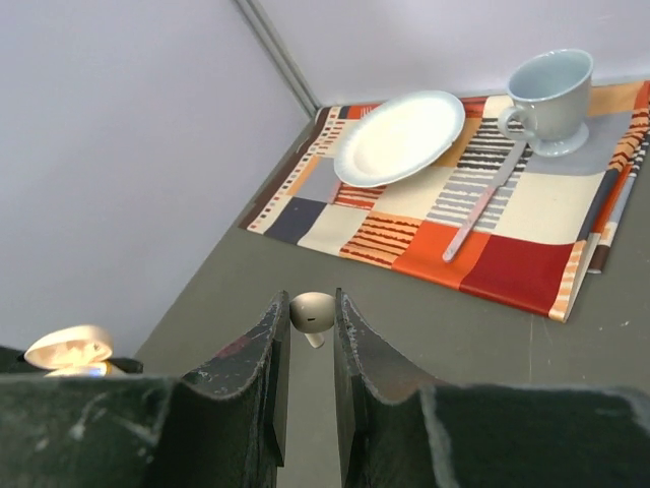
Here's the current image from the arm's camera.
Operator: Depth to the spot at pixel 187,48, please. (Unit: metres) A rough figure will do.
Robot: Around 0.71m
Operator: Depth to the spot at pixel 616,84, please. (Unit: metres) A rough figure will do.
Robot: Around 0.49m
Operator: Depth to the spot at pixel 130,371, please. (Unit: metres) A rough figure will do.
Robot: Around 0.23m
Operator: Depth to the spot at pixel 507,262, please. (Unit: metres) A rough figure will do.
Robot: Around 0.43m
